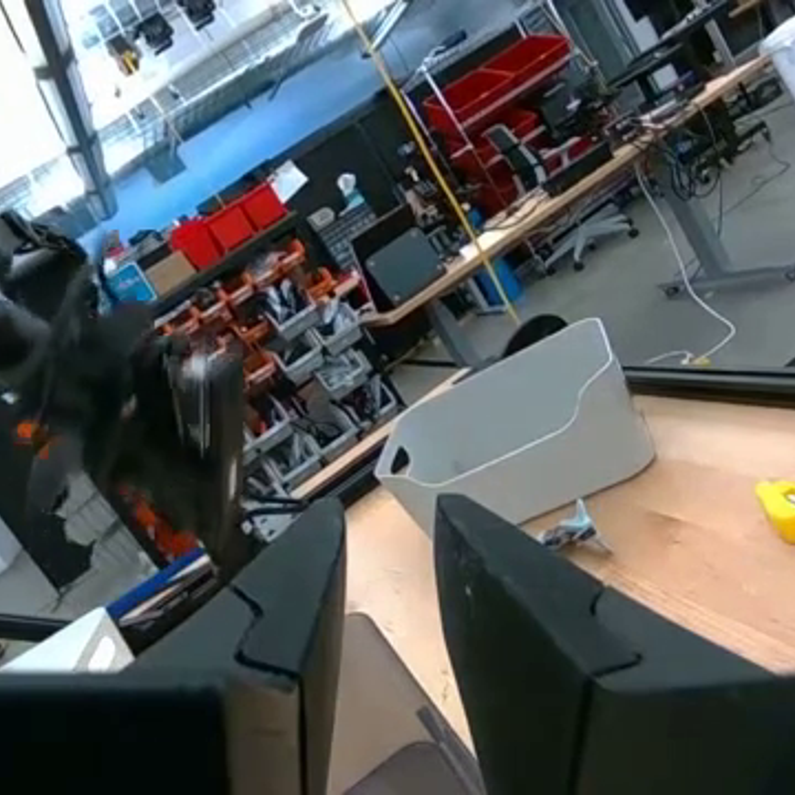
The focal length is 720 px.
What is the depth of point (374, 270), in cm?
241.5
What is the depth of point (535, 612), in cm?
6.9
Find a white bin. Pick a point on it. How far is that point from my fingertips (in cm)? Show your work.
Where the fingertips would meet: pixel (385, 525), depth ≈ 10.9 cm
White bin: pixel (531, 405), depth ≈ 60.8 cm
Ahead = object depth − fingertip depth = 60.8 − 10.9 = 49.9 cm
Right of the fingertips ≈ 17.2 cm
Down from the fingertips ≈ -1.7 cm
Distance = √(ahead² + right² + down²) = √(49.9² + 17.2² + (-1.7)²) = 52.8 cm
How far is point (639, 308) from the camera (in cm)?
341.2
